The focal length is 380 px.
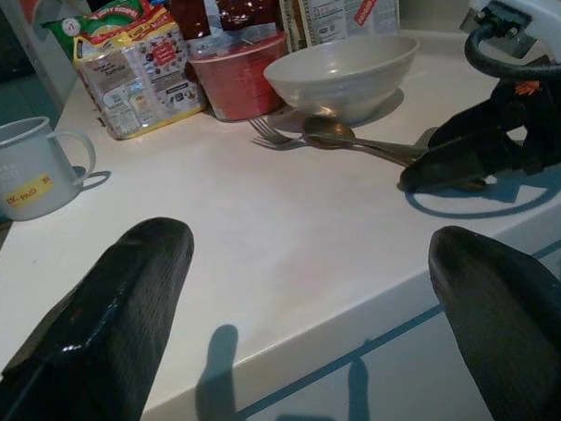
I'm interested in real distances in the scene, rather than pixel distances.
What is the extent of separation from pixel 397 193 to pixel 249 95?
9.93 inches

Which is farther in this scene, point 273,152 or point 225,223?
point 273,152

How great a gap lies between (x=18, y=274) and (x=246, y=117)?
0.290 meters

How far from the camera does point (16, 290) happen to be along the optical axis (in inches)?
10.67

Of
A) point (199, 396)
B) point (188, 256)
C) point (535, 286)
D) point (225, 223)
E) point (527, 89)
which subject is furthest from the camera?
point (225, 223)

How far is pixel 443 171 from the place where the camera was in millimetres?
239

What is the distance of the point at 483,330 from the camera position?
0.251 ft

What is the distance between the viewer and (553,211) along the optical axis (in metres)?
0.224

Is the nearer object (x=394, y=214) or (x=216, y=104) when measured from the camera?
(x=394, y=214)

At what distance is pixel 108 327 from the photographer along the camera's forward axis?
61mm

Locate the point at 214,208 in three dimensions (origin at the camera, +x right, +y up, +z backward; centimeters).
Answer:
(-5.3, 0.2, -30.6)

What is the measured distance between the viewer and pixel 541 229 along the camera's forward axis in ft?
0.751

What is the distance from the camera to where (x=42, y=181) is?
14.00 inches

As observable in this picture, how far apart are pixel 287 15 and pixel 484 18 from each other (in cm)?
35.8

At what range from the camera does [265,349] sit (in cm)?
18.5

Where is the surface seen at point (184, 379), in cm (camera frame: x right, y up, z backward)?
(-4.6, -8.1, -17.9)

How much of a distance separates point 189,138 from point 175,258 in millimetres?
397
